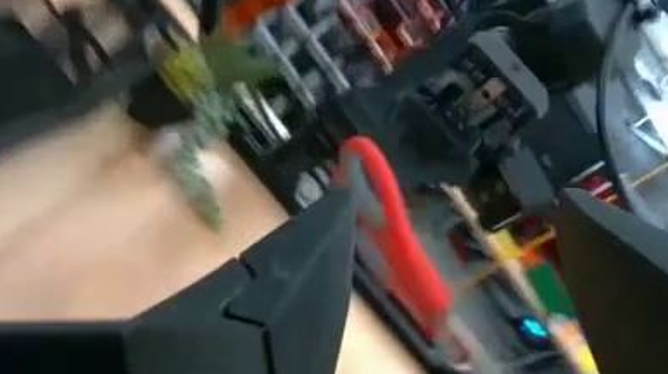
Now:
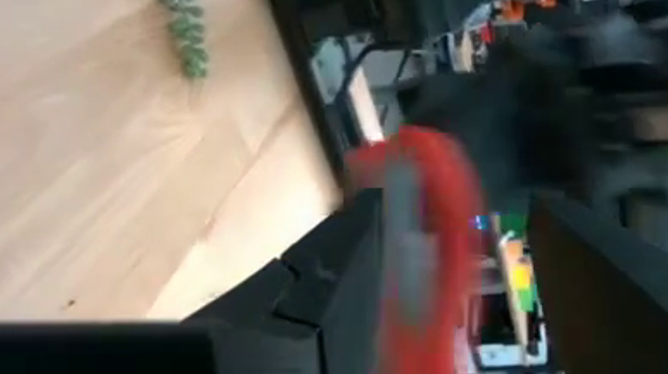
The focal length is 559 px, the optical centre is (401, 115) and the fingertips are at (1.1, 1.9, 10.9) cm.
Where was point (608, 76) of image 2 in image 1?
[445, 94]
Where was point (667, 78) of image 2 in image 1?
[466, 84]
